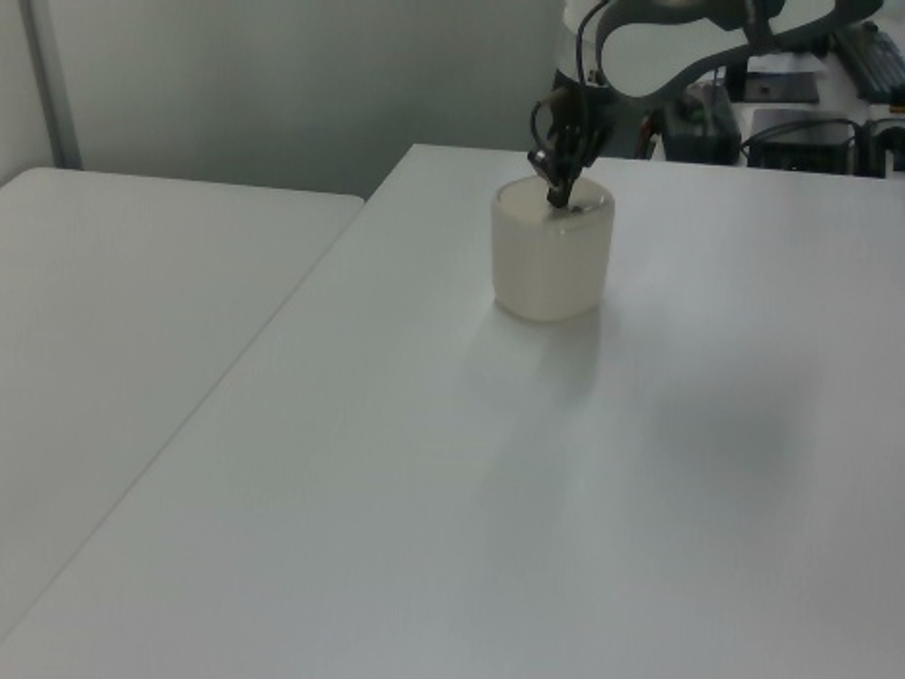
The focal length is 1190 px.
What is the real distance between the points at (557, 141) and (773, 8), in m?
0.330
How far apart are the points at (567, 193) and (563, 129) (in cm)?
10.8
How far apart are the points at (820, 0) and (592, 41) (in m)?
0.266
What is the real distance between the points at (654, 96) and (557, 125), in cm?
20.5
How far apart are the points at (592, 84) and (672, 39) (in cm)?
18.0
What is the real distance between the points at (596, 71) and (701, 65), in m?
0.176
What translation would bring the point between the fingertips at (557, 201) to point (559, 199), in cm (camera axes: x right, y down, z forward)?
-0.1, 0.1, -1.6
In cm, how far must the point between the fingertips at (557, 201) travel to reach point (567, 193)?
2.2
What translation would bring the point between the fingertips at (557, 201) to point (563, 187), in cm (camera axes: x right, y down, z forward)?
0.2, -0.9, -2.8
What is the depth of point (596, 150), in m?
1.343
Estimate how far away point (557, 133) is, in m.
1.282
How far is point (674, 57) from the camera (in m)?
1.042
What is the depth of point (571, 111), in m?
1.251
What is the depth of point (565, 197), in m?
1.368
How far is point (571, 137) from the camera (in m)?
1.283
